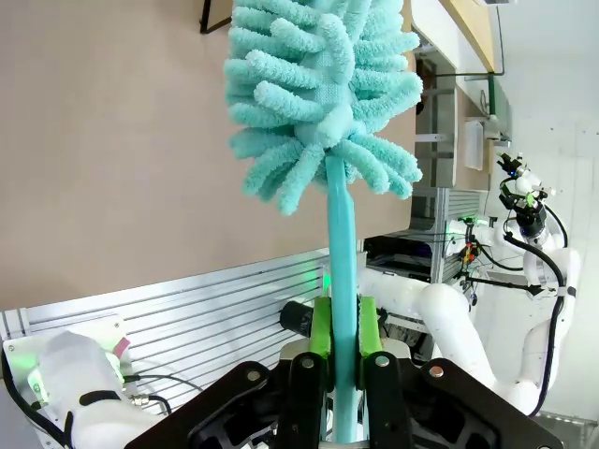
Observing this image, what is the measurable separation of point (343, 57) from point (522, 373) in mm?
929

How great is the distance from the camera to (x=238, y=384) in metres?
0.092

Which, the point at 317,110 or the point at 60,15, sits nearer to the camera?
the point at 317,110

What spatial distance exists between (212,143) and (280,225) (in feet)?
0.684

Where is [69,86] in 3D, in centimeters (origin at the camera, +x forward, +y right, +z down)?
(32.2, -28.4, -17.5)

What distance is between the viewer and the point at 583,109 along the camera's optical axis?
2.280 meters

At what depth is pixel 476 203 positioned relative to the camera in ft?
8.234

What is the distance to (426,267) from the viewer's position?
246.2 cm

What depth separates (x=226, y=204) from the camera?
21.19 inches

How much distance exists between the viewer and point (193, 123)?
471mm

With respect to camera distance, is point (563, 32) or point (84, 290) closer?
point (84, 290)

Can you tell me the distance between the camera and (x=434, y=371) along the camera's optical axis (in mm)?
94

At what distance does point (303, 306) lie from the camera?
35.11 inches

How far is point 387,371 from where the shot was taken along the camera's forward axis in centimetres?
9.5

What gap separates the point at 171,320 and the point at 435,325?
61.2cm

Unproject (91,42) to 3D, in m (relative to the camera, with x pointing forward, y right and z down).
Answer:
(0.329, -0.269, -0.239)

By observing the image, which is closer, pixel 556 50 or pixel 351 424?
pixel 351 424

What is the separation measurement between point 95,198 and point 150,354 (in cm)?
37.1

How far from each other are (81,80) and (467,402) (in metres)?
0.472

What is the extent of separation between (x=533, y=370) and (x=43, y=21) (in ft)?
3.847

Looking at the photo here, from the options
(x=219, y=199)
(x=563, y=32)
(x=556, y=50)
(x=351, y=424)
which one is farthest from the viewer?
(x=556, y=50)

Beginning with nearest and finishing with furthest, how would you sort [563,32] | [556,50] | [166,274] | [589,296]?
[166,274], [563,32], [556,50], [589,296]

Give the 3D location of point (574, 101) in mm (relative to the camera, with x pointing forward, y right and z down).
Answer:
(2328, 2619, -1226)
